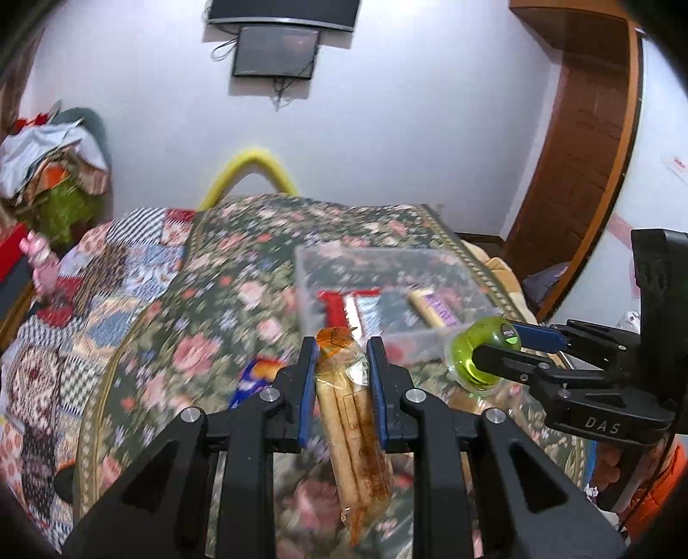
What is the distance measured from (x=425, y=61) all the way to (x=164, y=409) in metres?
1.785

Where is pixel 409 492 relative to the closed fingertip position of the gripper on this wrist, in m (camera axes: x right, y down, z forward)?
(0.063, 0.174, 0.059)

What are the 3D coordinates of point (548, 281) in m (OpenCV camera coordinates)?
(1.359, 0.024, 1.388)

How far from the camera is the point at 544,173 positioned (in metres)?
1.589

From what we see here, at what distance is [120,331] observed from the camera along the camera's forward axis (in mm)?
417

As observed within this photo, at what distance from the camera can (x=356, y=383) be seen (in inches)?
4.02

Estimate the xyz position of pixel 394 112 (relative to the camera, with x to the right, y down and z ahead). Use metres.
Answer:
(0.280, -0.953, 1.284)

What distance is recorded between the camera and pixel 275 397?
3.01 inches

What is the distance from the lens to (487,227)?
2.108 metres

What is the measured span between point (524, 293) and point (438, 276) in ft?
5.382

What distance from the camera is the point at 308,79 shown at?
1.015 m

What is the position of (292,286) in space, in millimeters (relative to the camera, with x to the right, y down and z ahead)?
(-82, 12, 402)

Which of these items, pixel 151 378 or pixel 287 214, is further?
pixel 287 214

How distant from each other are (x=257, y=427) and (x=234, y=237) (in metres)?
0.510

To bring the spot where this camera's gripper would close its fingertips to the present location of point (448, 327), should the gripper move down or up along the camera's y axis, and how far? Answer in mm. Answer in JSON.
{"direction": "down", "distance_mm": 23}

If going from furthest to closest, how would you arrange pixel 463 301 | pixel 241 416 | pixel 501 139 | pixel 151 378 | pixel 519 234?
pixel 519 234, pixel 501 139, pixel 463 301, pixel 151 378, pixel 241 416

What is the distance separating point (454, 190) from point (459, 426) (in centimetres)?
197.8

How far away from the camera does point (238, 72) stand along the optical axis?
88.2 centimetres

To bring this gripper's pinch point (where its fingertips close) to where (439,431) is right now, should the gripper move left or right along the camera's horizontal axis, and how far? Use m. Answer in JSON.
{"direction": "right", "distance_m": 0.026}

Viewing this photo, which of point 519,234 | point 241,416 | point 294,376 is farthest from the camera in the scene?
point 519,234

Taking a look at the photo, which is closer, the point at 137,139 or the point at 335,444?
the point at 335,444

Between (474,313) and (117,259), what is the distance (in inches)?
37.51

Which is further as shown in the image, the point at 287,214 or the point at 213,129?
the point at 213,129

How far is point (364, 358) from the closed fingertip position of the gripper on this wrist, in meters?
0.023

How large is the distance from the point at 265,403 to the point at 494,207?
239.8cm

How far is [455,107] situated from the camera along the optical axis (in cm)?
132.5

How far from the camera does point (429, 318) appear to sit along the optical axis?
1.215ft
